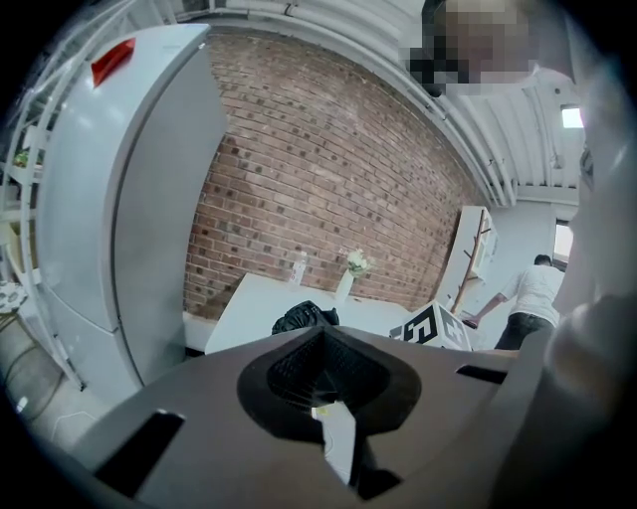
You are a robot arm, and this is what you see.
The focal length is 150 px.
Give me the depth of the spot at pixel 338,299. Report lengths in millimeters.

861 mm

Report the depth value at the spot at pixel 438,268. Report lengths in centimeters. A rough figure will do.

138 cm

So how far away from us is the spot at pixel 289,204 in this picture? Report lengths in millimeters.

810 mm

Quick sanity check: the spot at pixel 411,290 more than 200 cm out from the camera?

Nope

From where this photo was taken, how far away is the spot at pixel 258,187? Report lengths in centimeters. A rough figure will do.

74 cm

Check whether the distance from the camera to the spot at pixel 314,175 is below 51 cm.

Nope

